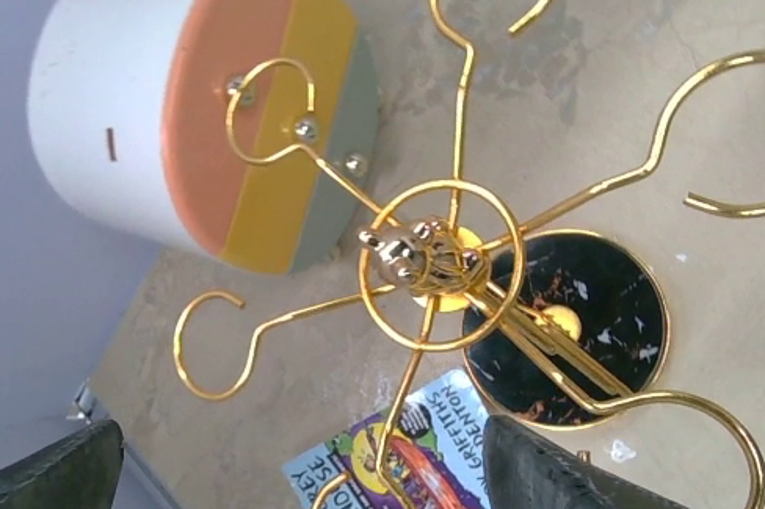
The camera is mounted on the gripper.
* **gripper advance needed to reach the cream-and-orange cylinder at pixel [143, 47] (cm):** 32
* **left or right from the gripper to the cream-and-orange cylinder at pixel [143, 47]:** left
